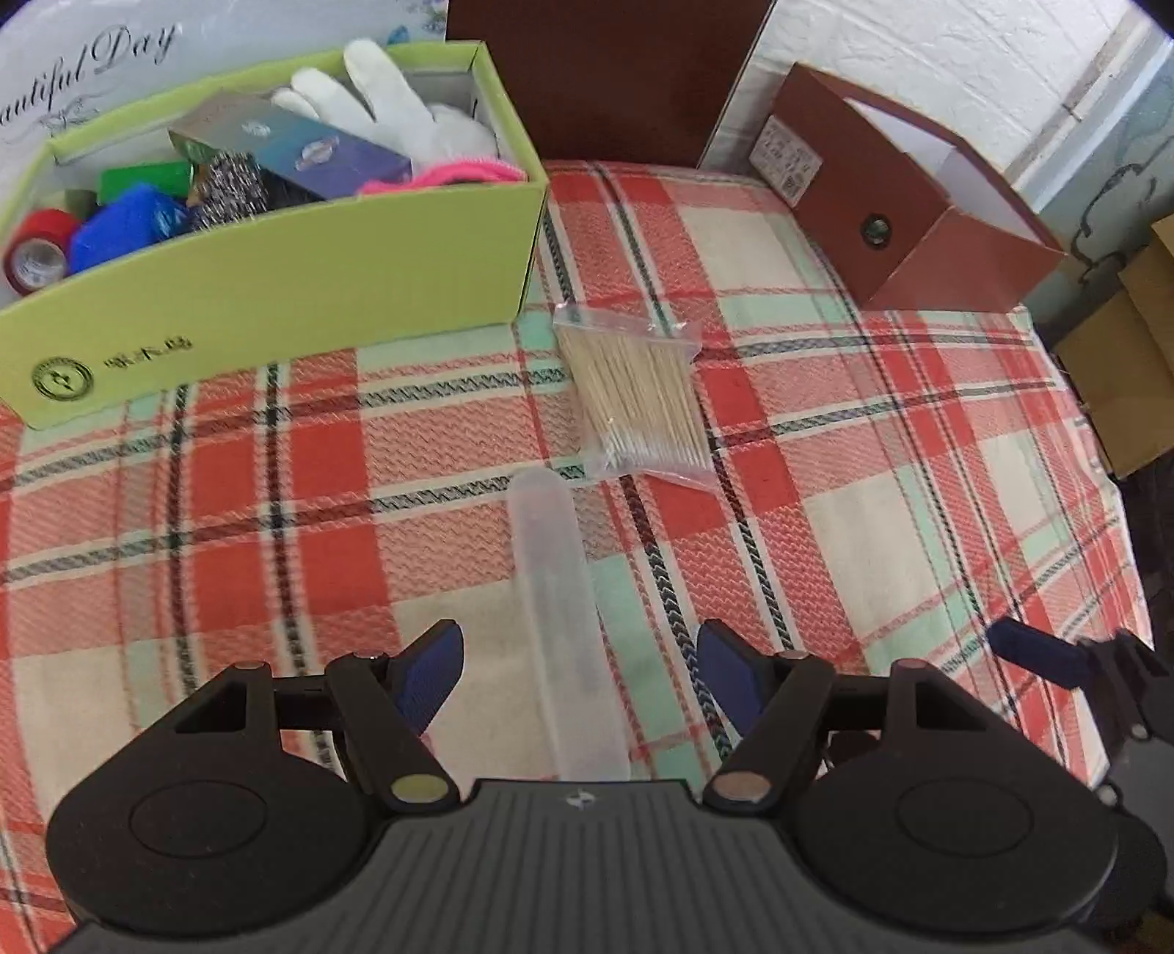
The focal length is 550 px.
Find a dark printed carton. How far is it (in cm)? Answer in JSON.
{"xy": [308, 150], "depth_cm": 17.9}
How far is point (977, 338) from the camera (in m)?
0.38
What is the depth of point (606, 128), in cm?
31.9
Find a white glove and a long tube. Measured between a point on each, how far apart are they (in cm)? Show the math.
White glove: pixel (396, 102), depth ~ 21.0 cm
Long tube: pixel (560, 624), depth ~ 21.3 cm
Difference in the image plane ~ 26.2 cm
Depth difference = 21.3 - 21.0 = 0.3 cm
Total distance = sqrt(difference in the image plane**2 + depth difference**2) = sqrt(26.2**2 + 0.3**2) = 26.2 cm
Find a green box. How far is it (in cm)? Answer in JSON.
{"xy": [293, 293], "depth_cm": 18.7}
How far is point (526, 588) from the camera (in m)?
0.22
